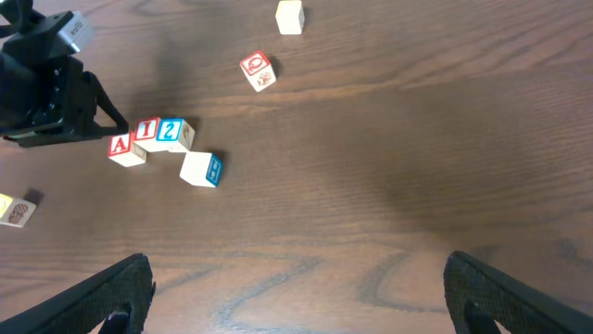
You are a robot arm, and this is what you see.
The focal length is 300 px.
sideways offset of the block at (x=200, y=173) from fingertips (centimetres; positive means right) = -9.9
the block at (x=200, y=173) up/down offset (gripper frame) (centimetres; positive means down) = 6.7
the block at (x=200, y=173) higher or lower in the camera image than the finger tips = higher
